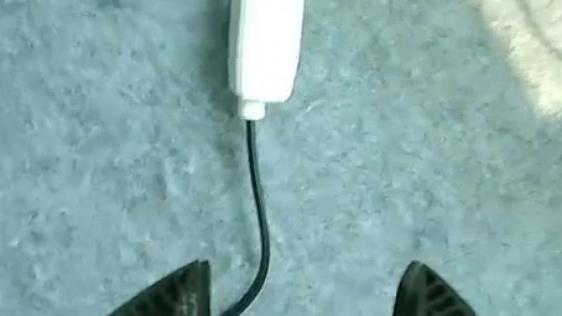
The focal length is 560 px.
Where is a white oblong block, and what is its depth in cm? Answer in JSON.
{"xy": [268, 26], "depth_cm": 19.7}
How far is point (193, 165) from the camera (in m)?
0.224
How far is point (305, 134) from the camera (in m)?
0.227
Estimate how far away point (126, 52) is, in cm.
21.0
